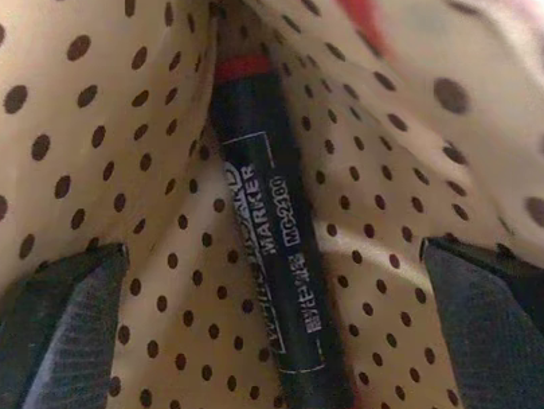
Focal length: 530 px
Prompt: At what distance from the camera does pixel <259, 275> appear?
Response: 14.1 cm

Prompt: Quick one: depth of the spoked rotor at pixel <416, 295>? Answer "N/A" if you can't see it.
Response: N/A

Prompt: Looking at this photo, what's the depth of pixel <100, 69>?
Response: 7.7 cm

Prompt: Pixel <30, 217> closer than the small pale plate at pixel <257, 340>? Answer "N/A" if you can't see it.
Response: N/A

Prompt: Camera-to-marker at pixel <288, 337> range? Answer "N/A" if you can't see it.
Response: 14.1 cm

